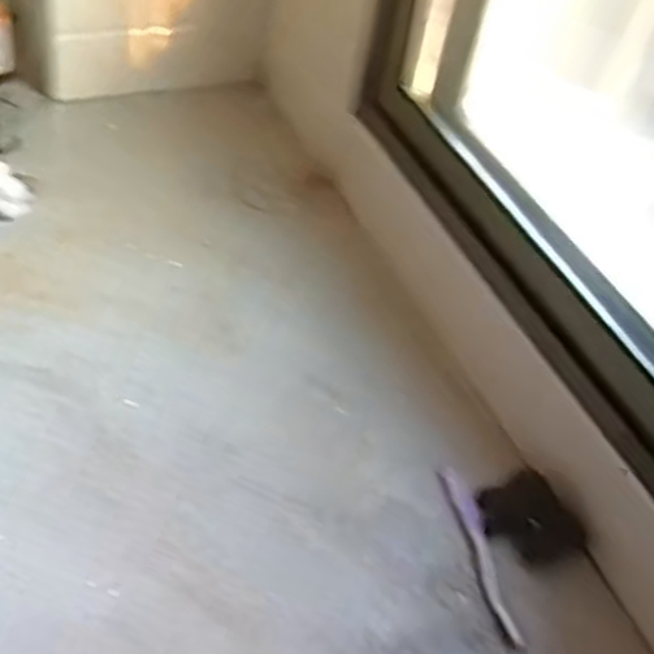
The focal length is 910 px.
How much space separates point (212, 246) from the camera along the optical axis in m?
1.10

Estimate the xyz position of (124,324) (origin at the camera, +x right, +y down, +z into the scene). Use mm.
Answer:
(-221, -3, 979)

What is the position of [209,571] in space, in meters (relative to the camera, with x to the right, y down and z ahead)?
(-0.103, 0.215, 0.794)

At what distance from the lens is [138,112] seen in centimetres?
129.4

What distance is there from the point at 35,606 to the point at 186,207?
56.7 centimetres

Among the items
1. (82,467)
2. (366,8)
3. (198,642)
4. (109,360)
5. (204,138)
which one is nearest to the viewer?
(198,642)

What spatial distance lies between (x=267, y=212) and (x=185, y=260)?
0.17m

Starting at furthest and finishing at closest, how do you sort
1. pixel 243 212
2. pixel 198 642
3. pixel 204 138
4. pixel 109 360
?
pixel 204 138, pixel 243 212, pixel 109 360, pixel 198 642

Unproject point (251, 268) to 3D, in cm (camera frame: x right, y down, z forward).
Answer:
(-9.0, -7.0, 108.4)

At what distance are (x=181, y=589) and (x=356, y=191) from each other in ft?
1.84

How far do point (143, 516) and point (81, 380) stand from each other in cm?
17.2

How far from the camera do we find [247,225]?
3.762 feet

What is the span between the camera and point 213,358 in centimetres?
97.4

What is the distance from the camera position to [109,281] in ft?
3.34

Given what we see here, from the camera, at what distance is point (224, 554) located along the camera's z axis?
81.1cm

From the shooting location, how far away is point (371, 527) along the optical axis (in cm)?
84.3

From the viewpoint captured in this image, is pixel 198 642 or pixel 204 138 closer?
pixel 198 642

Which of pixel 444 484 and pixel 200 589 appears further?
pixel 444 484

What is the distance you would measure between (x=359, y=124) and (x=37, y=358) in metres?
0.47

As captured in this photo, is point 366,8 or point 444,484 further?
point 366,8

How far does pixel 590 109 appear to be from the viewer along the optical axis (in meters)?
1.09

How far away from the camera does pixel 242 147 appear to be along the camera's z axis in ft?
4.25

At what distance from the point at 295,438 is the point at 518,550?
0.24m
